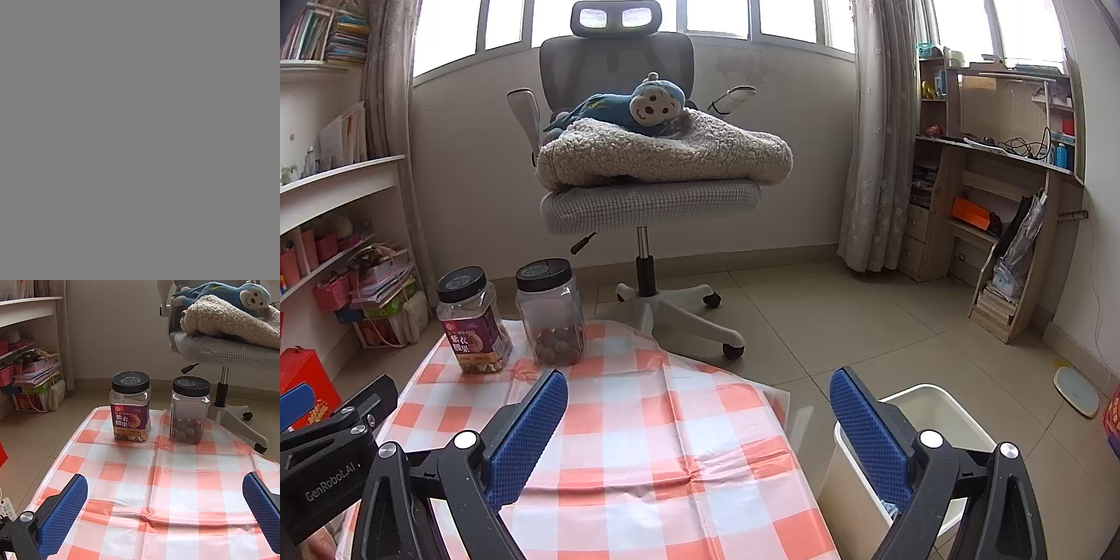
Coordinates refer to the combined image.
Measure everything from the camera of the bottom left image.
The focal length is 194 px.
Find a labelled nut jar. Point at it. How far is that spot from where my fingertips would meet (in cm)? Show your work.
Where the fingertips would meet: at (165, 472), depth ~ 13.1 cm
Labelled nut jar: at (131, 411), depth ~ 46.8 cm
Forward = object depth - fingertip depth = 46.8 - 13.1 = 33.7 cm
Right of the fingertips ~ -8.3 cm
Down from the fingertips ~ -6.3 cm
Straight-line distance = sqrt(forward**2 + right**2 + down**2) = sqrt(33.7**2 + (-8.3)**2 + (-6.3)**2) = 35.3 cm
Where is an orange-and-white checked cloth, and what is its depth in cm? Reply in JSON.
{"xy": [169, 516], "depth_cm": 34.0}
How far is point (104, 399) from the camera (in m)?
1.331
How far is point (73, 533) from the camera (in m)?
0.288
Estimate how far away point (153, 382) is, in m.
1.398
